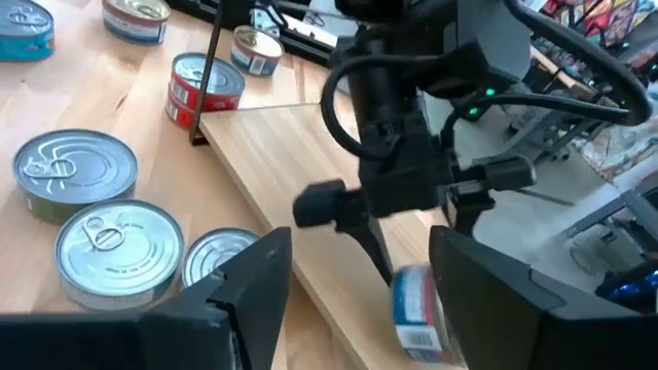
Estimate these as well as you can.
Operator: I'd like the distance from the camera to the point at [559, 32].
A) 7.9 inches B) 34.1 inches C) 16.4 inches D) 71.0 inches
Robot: A
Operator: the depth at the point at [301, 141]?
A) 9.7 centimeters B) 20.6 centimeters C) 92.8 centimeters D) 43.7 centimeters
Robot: D
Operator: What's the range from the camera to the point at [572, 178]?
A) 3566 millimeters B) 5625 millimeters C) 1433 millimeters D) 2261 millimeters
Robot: A
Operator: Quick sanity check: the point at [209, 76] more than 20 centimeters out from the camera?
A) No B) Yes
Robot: B
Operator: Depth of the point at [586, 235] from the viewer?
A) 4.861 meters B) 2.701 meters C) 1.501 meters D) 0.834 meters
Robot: B
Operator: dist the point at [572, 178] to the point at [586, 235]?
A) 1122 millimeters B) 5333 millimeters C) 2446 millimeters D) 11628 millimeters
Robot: A
